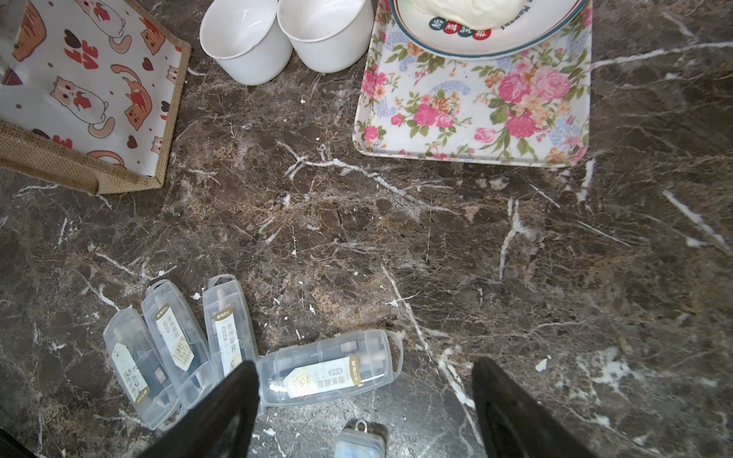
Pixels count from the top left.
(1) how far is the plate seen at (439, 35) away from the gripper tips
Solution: Around 31.6 centimetres
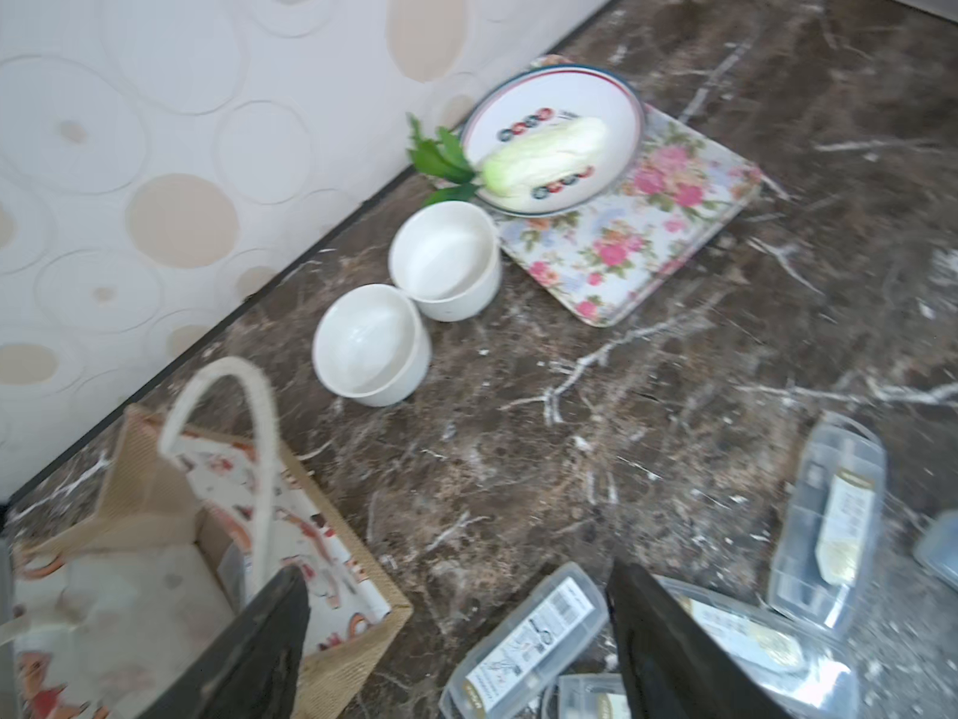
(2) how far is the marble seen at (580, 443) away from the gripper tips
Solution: Around 27.2 centimetres
